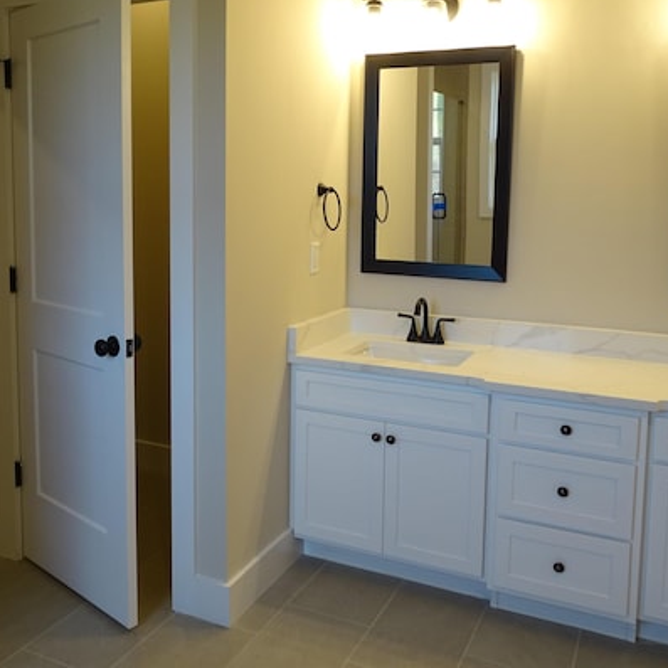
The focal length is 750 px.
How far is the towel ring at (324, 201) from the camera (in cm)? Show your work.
Endpoints: (323, 183), (334, 231)
Physical span ≈ 20.4 cm
Span in the image = √((334 − 323)² + (231 − 183)²) = 49 px
Depth = focal length × physical span / span in the image = 750 × 20.4 / 49 = 312.2 cm
